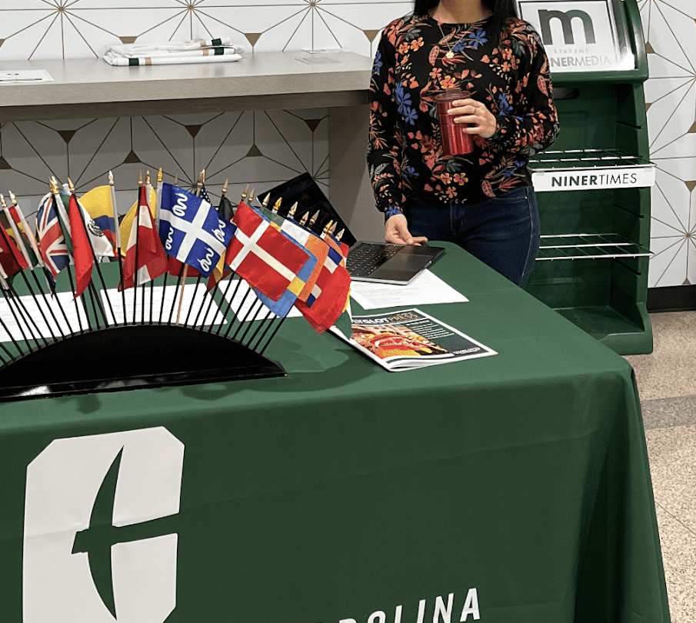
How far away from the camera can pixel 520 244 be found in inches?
123

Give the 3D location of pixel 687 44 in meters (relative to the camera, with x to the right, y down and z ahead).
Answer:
(1.37, -1.08, 4.79)

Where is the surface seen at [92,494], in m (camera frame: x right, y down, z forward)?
(-0.38, 0.28, 1.71)

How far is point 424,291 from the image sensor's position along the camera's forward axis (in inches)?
92.9

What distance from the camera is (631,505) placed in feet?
6.33

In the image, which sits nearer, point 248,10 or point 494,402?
point 494,402

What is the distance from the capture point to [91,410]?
1.72m

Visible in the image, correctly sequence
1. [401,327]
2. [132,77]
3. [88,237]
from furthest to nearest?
1. [132,77]
2. [401,327]
3. [88,237]

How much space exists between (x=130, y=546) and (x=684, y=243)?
3775mm

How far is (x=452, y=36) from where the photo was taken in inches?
119

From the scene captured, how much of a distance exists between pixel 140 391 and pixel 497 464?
1.95 feet

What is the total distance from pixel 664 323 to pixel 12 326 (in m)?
3.45

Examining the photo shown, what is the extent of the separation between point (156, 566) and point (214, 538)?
0.10 metres

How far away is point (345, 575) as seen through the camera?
6.20 ft

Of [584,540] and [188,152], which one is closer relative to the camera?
[584,540]

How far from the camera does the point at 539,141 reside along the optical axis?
3029 mm

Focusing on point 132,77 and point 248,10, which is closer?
point 132,77

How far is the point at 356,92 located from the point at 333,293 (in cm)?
208

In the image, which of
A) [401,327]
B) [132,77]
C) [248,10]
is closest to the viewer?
[401,327]

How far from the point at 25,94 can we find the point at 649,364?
8.09 ft

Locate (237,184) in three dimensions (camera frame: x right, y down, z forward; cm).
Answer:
(-43, -49, 444)

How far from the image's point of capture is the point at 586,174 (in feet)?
14.3

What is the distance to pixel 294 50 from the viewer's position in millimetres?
4354
